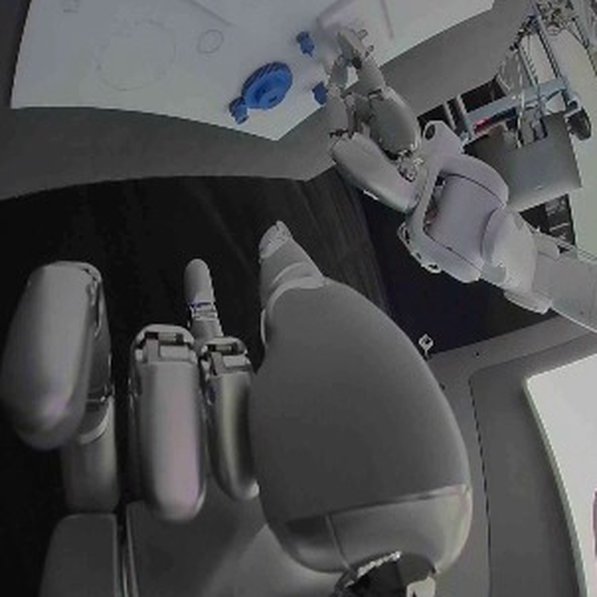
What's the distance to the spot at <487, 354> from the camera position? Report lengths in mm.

2277 mm.

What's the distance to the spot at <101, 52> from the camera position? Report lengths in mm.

123 mm.

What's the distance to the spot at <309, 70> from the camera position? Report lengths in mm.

285 mm.

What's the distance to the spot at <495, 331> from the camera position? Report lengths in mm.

2403 mm.

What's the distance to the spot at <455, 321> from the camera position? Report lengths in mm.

2643 mm.

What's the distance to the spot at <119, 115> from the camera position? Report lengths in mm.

194 mm.

